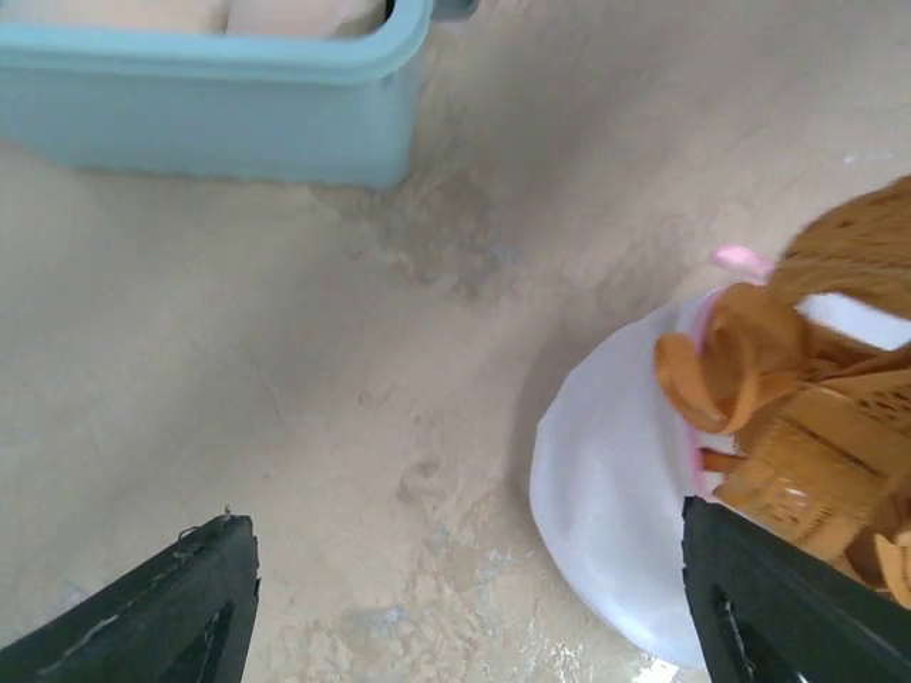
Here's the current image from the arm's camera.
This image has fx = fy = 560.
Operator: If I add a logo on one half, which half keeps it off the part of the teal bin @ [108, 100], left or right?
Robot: right
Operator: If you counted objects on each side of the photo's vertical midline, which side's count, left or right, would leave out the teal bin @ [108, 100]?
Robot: right
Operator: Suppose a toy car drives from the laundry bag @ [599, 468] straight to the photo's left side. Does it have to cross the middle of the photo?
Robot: yes
